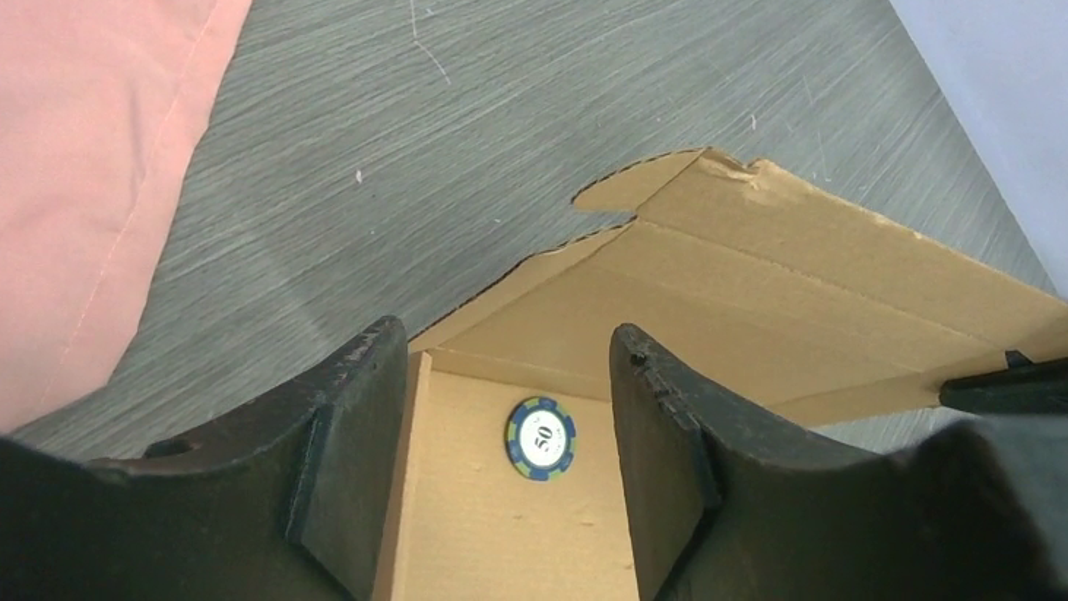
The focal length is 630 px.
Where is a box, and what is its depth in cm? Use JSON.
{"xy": [896, 312], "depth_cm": 21.3}
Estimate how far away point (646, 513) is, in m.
0.104
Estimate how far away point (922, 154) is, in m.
0.611
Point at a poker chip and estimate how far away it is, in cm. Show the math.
Position in the image: (539, 424)
Endpoints: (541, 397), (541, 480)
Apparent span = 480 − 397 = 83 px
True span ≈ 4.0 cm
Depth = focal length × true span / apparent span = 630 × 4.0 / 83 = 30.4 cm
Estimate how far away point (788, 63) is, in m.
0.528
